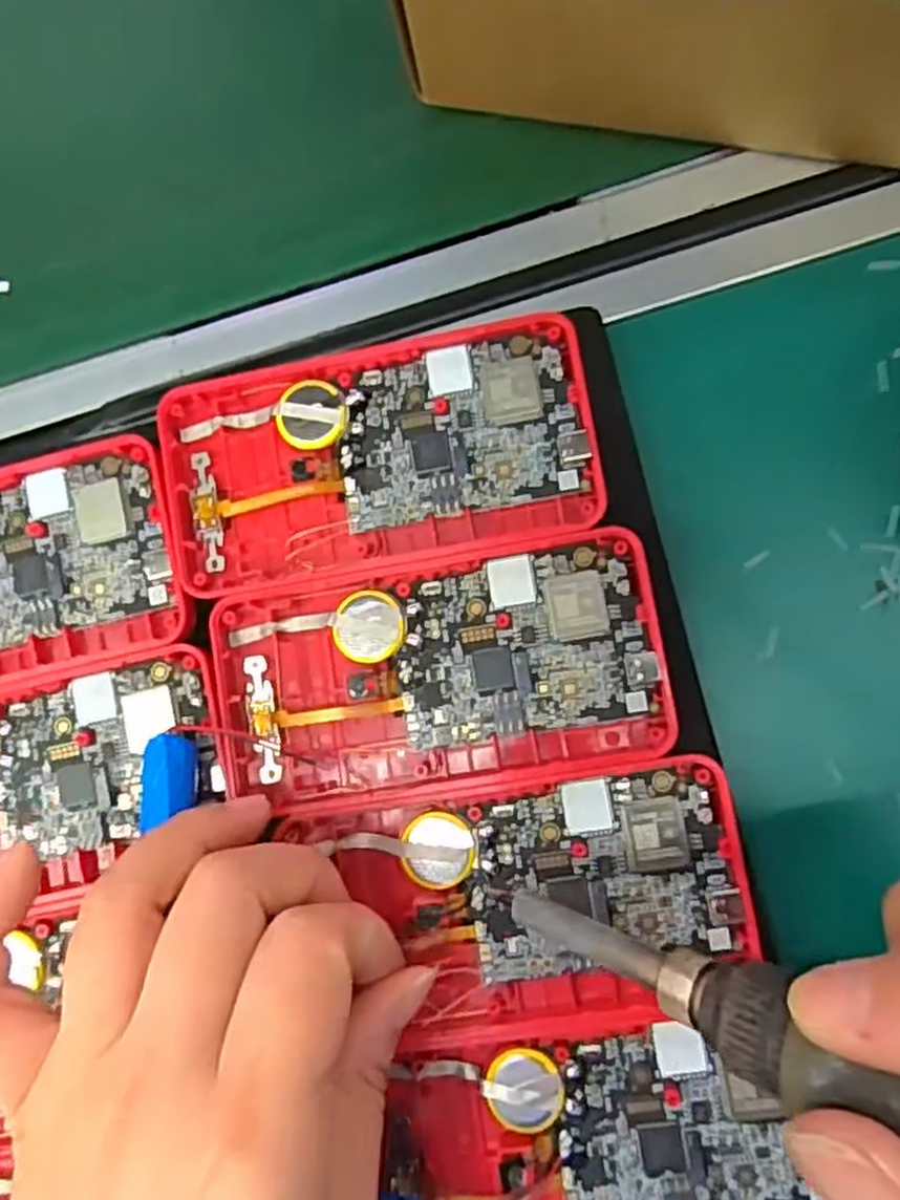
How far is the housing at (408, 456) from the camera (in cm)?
22.1
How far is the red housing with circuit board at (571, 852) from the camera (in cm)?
20.6
